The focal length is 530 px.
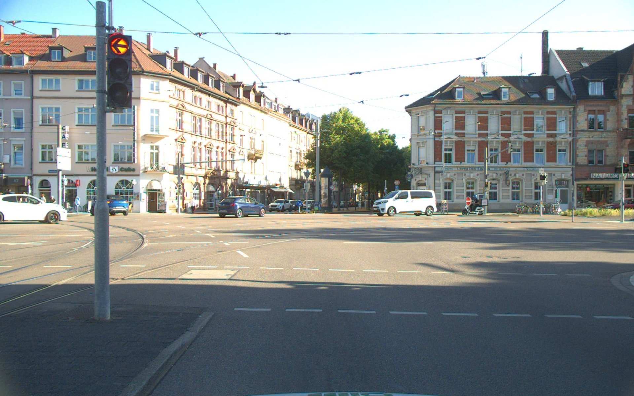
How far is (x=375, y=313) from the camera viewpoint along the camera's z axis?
6.98 m

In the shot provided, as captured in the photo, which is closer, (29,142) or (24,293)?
(24,293)

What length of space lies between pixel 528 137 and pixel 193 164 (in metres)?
38.9

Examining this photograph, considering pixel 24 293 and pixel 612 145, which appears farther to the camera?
pixel 612 145

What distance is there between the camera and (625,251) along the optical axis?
49.5 ft

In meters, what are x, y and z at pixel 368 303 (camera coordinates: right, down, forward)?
(0.66, 1.47, 7.59)

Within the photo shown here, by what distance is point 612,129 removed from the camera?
5824cm

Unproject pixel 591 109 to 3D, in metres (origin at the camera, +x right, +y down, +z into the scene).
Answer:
(29.52, -8.88, 58.41)

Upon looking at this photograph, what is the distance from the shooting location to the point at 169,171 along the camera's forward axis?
193 feet

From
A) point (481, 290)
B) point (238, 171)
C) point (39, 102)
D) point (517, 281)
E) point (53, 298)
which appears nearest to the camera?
point (53, 298)

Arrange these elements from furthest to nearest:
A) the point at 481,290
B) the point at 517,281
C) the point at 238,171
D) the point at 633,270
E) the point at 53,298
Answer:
the point at 238,171, the point at 633,270, the point at 517,281, the point at 481,290, the point at 53,298

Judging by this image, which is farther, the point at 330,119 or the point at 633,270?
the point at 330,119

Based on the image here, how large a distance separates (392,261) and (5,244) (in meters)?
11.3

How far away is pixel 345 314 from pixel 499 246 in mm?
10487

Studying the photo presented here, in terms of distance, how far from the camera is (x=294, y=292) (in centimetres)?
821

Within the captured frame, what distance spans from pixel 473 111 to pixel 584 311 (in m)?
53.2

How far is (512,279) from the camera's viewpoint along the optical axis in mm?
10067

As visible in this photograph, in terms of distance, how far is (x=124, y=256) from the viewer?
12446 mm

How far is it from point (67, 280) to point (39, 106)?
55.4 meters

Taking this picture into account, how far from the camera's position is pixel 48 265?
35.9ft

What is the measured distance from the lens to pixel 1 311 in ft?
21.5

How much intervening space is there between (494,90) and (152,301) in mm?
58370

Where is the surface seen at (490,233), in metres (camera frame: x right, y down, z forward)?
(6.64, 1.46, 21.10)
